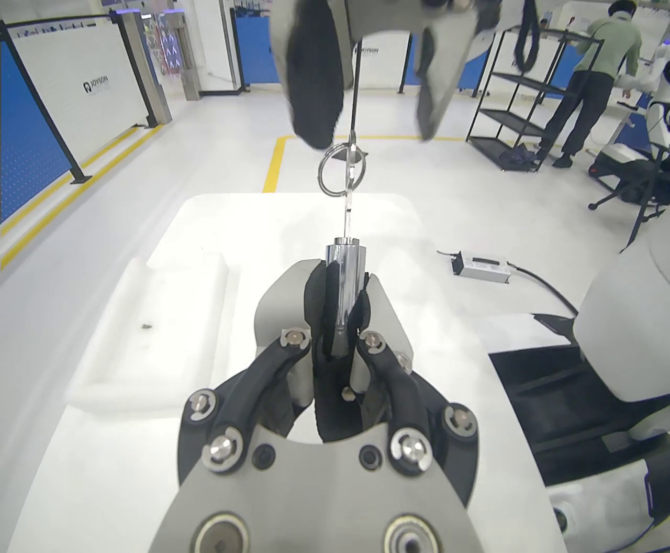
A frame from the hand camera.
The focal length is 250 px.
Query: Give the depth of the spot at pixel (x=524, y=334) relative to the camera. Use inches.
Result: 27.6in
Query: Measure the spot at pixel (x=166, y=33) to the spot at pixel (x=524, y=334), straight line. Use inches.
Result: 210.0in
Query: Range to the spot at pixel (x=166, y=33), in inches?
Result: 129.2in
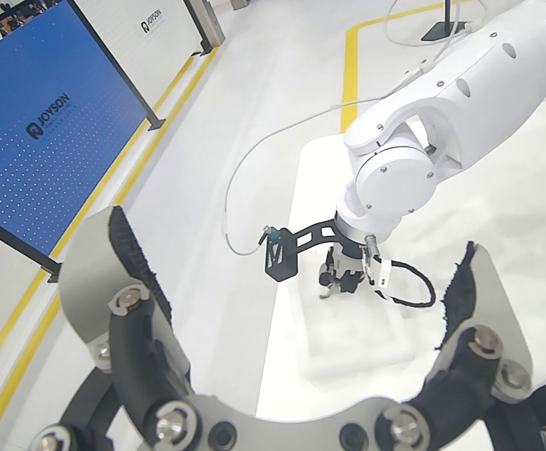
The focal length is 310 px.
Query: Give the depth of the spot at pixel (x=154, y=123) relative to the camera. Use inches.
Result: 108.5in
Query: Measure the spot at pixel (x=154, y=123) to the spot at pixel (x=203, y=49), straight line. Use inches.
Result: 59.6in
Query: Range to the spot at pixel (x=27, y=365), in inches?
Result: 61.5in
